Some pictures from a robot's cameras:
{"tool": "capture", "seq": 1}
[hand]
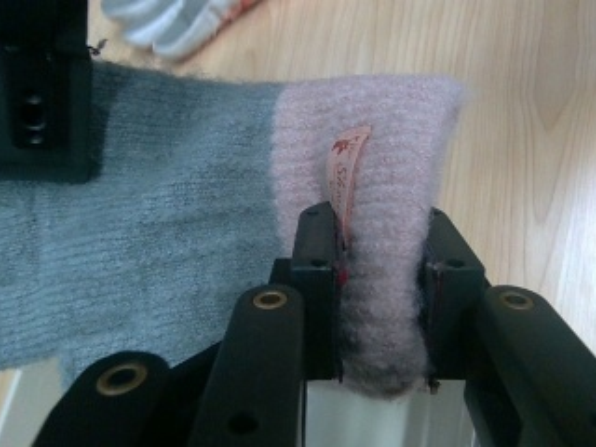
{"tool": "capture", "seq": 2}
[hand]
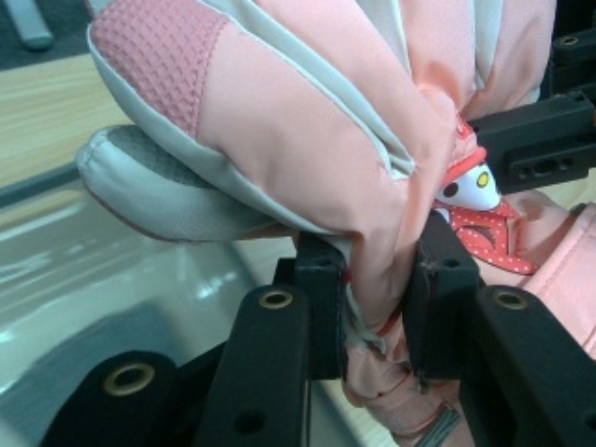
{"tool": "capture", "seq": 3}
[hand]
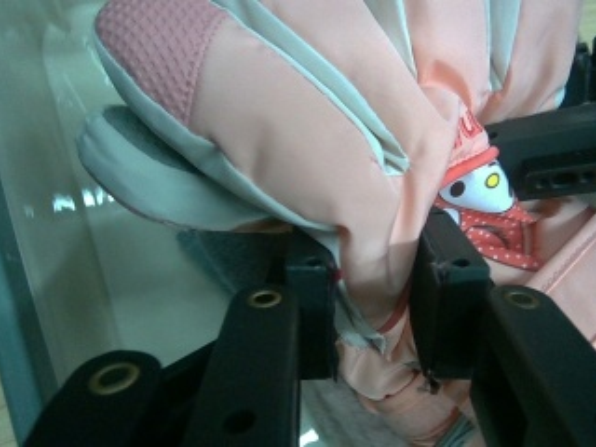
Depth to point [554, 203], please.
11.0 cm
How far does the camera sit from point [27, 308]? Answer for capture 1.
10.8 cm
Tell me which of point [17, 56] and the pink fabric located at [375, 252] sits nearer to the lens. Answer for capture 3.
The pink fabric located at [375, 252]
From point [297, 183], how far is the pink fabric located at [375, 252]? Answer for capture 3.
2.2 cm
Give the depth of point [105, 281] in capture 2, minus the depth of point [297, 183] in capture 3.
21.7 cm
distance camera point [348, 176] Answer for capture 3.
6.9 cm
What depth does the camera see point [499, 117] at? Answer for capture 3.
10.6 cm
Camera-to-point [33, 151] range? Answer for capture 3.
14.9 cm
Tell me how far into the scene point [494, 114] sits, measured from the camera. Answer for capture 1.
24.3 cm
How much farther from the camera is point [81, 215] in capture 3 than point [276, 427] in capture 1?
11.1 cm
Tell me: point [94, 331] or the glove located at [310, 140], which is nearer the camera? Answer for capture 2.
The glove located at [310, 140]
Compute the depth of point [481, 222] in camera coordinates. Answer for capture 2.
9.6 cm
